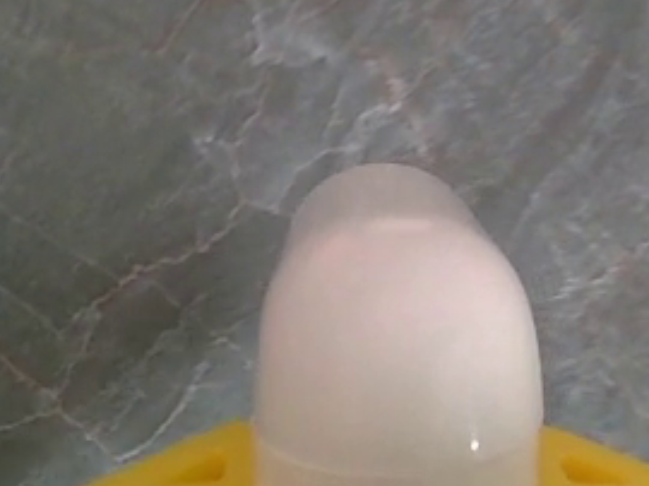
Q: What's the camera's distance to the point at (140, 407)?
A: about 0.144 m
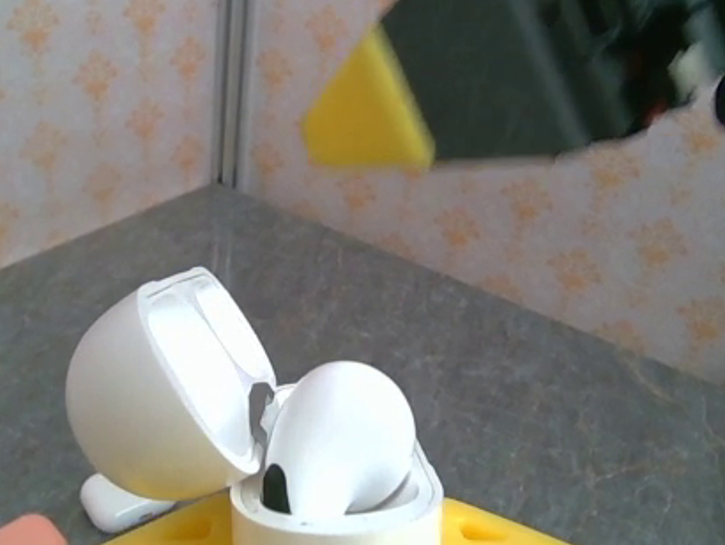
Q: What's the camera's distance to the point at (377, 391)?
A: about 0.070 m
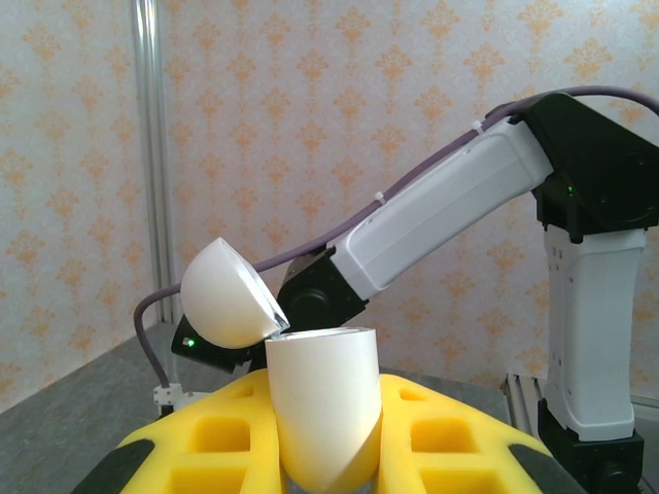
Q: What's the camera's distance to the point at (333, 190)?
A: about 0.751 m
